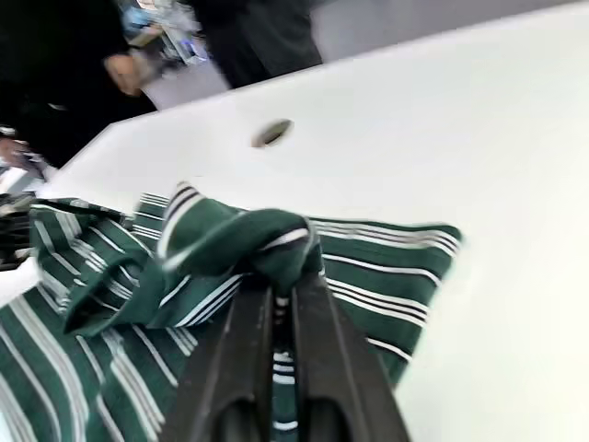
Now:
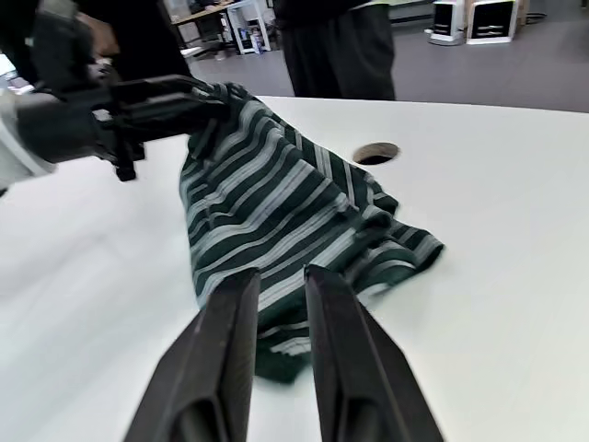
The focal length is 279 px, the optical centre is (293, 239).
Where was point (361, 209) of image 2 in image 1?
moved
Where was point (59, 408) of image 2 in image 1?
out of view
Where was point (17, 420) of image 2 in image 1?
out of view
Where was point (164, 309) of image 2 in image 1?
hidden
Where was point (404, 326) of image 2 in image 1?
hidden
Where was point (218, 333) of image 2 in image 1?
on the gripper
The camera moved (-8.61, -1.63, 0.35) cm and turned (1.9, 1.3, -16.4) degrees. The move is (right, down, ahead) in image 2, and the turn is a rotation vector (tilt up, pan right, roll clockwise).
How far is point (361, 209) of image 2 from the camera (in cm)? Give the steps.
Match in image 1: it moved, so can't triangulate
Estimated depth ≈ 24.0 cm
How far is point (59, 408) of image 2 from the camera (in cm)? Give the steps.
Match in image 1: out of view, so can't triangulate
Estimated depth ≈ 21.2 cm
